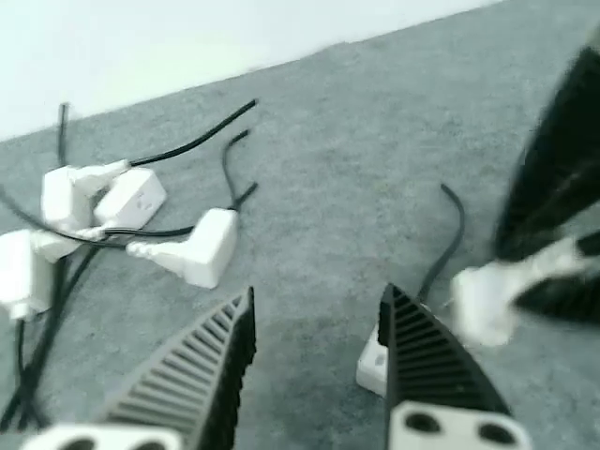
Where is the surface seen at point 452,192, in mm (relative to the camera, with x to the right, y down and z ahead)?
(118, -25, 323)

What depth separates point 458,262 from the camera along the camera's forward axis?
0.279m

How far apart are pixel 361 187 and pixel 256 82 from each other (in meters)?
0.205

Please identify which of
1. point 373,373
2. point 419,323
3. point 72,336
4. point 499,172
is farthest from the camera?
point 499,172

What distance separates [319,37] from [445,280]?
1.147 ft

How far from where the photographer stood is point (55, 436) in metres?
0.072

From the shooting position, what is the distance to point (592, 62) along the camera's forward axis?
0.298 feet

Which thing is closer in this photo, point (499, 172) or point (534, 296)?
point (534, 296)

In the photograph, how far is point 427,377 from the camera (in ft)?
0.290

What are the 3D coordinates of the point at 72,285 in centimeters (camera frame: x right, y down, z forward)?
(-14.5, 3.9, 27.3)

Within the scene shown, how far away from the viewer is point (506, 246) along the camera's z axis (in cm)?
12.7

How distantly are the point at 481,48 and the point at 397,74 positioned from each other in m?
0.117

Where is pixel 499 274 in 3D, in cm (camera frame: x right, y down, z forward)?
(6.1, 1.5, 12.9)

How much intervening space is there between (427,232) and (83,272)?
23.9 cm

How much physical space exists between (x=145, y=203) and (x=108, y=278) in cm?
6.1

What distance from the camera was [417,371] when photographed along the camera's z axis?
9.0cm

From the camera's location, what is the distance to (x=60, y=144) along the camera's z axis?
391 millimetres

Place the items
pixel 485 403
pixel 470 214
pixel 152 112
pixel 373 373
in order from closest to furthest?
pixel 485 403, pixel 373 373, pixel 470 214, pixel 152 112

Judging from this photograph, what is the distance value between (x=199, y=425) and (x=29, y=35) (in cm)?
41.2

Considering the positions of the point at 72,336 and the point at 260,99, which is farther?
the point at 260,99

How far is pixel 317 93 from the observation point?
439 mm

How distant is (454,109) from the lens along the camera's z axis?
40.5 centimetres

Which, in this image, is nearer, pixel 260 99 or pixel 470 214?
pixel 470 214
